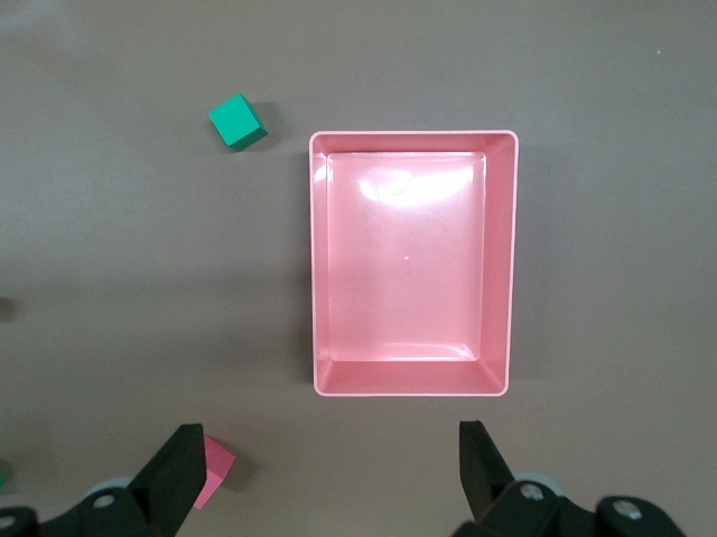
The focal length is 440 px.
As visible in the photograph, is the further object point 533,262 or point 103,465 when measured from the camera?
point 103,465

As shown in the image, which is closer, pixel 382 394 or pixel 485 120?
pixel 382 394

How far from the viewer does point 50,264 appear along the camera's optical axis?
0.63 m

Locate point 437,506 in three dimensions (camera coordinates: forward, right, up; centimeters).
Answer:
(66.7, 11.8, -36.6)

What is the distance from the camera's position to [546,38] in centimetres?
57.0

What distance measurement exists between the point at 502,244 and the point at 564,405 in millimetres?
282

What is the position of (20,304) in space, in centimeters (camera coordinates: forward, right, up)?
(63.6, -50.4, -5.1)

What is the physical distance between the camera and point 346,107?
58.8 cm

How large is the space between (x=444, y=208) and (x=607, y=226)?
23.1 cm

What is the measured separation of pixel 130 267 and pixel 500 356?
0.53 meters

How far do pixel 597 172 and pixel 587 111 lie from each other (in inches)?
3.30

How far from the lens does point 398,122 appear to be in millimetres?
589

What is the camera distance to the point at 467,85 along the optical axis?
1.904 ft

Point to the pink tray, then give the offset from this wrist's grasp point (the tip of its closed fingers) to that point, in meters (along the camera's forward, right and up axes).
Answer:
(509,257), offset (0.354, 0.188, 0.075)

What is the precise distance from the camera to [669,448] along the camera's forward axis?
644mm

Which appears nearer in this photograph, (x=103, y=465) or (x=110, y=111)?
(x=110, y=111)

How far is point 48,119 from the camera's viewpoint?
59.8 centimetres

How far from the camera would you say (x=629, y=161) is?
1.931 feet
